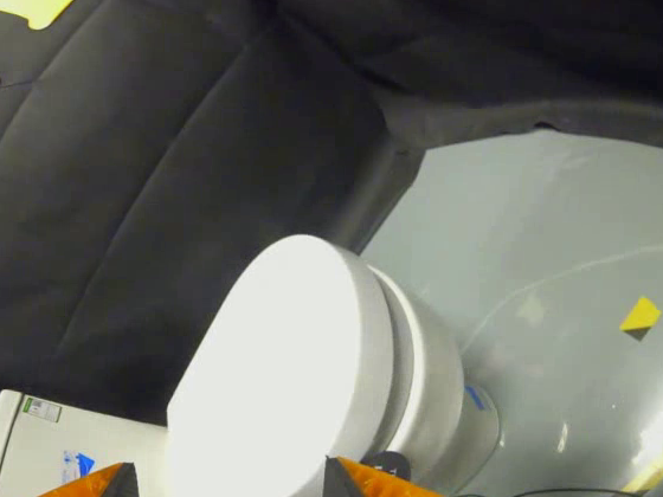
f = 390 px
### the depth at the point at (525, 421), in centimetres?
52.0 cm.

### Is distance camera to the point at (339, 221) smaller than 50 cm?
No.

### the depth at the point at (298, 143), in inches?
36.4 in.

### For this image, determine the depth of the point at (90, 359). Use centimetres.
81.1 cm.

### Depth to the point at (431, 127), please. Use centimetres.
104.5 cm.

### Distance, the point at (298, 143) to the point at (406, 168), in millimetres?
350 mm.

